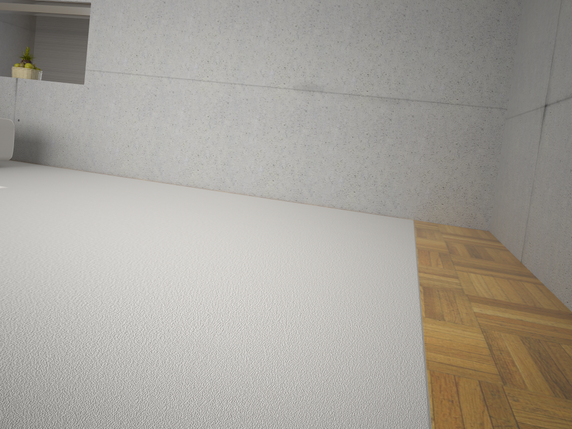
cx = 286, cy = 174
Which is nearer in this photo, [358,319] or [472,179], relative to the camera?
[358,319]

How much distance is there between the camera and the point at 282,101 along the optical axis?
5240 millimetres

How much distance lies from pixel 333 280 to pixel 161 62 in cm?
395

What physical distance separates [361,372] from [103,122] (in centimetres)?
505

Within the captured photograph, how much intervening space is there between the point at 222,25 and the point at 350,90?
62.1 inches

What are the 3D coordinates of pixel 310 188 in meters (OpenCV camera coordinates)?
(0.26, 0.14, 5.21)

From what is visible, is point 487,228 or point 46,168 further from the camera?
point 46,168

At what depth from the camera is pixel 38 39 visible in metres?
10.7

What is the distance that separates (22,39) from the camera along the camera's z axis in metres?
10.4

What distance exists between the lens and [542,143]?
10.9 ft

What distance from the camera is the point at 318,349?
1605 mm

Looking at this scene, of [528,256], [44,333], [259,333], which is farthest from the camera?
[528,256]

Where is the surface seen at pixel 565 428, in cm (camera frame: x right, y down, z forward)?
(73, 66, 129)

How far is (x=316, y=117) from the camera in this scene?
5159 millimetres

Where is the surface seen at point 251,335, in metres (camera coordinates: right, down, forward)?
(-0.11, 0.54, 1.65)

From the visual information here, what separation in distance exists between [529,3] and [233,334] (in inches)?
162

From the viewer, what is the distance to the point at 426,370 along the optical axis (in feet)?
5.06

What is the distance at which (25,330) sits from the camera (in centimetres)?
149

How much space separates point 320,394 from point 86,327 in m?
0.77

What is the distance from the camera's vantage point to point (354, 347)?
165 centimetres

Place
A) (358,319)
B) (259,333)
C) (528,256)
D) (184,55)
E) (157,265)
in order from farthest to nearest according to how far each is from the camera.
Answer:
1. (184,55)
2. (528,256)
3. (157,265)
4. (358,319)
5. (259,333)

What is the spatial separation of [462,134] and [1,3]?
588 centimetres

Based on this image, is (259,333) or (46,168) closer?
(259,333)
